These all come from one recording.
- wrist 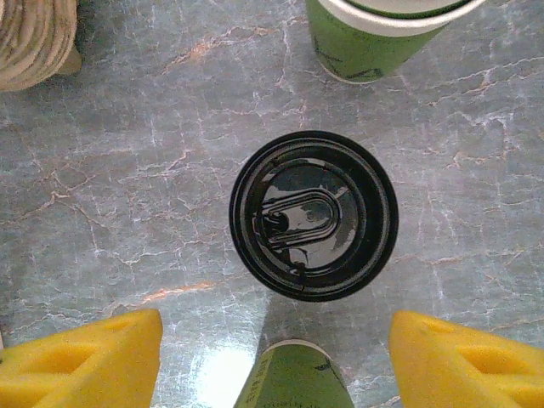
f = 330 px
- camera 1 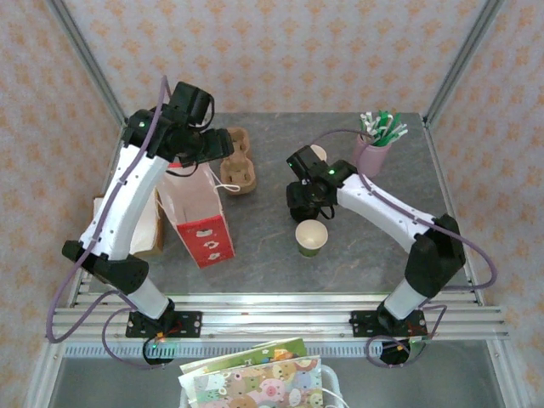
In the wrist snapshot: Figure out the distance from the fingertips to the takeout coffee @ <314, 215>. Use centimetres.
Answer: Around 10.7 cm.
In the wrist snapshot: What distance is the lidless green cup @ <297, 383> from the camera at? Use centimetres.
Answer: Around 16.5 cm.
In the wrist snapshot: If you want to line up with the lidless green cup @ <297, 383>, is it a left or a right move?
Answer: Right.
